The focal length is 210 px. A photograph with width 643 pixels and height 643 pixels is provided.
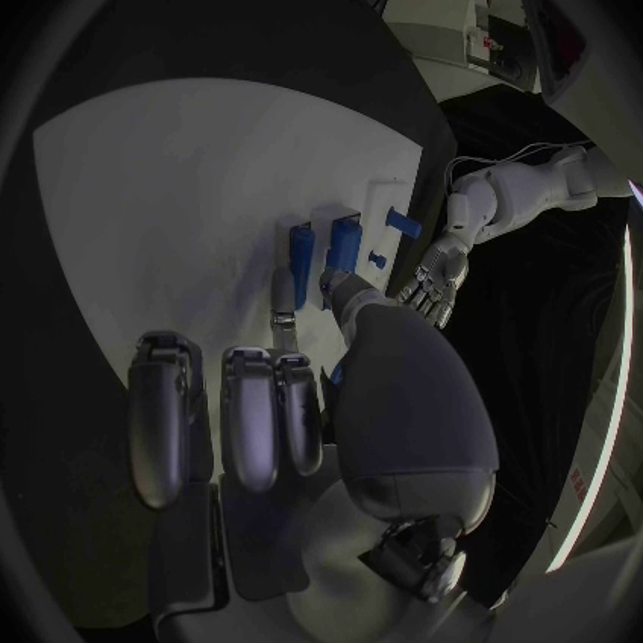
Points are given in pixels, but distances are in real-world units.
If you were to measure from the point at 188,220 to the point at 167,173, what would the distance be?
2.1cm

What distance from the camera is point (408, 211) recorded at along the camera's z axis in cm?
31.6

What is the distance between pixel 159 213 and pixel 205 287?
42 millimetres

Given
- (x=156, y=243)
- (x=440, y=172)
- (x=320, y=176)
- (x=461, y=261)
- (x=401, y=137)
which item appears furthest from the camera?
(x=440, y=172)

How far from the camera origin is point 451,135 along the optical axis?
1.190ft

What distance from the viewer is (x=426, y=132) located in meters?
0.248

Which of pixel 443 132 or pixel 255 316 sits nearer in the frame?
pixel 255 316

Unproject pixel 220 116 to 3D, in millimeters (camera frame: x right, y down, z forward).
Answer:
(-46, -76, 70)

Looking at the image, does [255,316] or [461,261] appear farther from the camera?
[461,261]

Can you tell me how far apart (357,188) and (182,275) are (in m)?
0.156

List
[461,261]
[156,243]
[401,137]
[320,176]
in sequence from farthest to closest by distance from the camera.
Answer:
[461,261] > [401,137] > [320,176] > [156,243]

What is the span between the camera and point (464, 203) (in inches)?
11.67

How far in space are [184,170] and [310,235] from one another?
0.076 meters

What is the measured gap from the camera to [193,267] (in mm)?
92

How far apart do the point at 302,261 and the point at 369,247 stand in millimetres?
133

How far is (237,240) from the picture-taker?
0.353 ft

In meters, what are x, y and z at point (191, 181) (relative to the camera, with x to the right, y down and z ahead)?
(-0.059, -0.052, 0.074)

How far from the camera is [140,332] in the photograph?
79 mm

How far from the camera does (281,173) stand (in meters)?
0.111

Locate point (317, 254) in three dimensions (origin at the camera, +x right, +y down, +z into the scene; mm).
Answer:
(-3, -41, 151)

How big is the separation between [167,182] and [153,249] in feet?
0.081

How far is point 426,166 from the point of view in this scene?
0.992ft

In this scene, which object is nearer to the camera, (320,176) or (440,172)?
(320,176)
